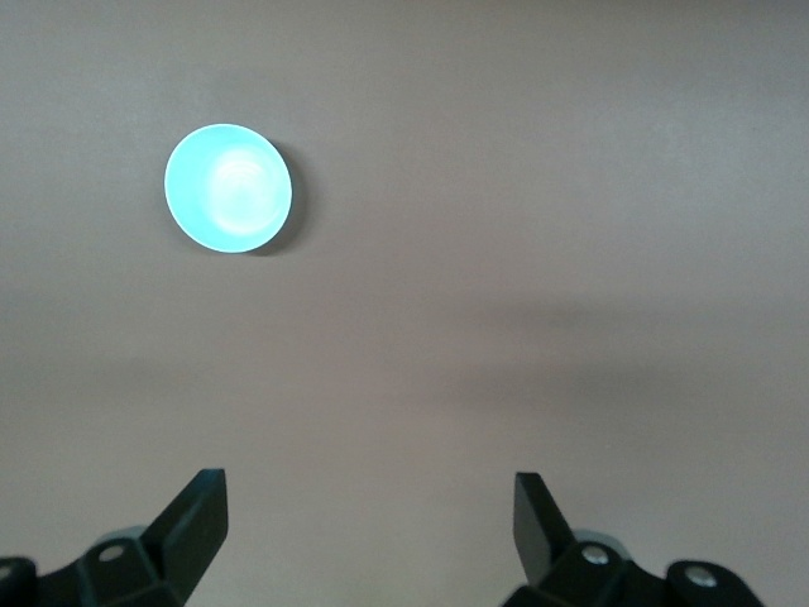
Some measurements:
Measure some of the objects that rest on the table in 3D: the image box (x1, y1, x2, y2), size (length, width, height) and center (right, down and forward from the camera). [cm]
- light blue bowl: [164, 124, 292, 253], [11.9, 11.4, 3.2], [-17.3, -11.3, 48.9] cm

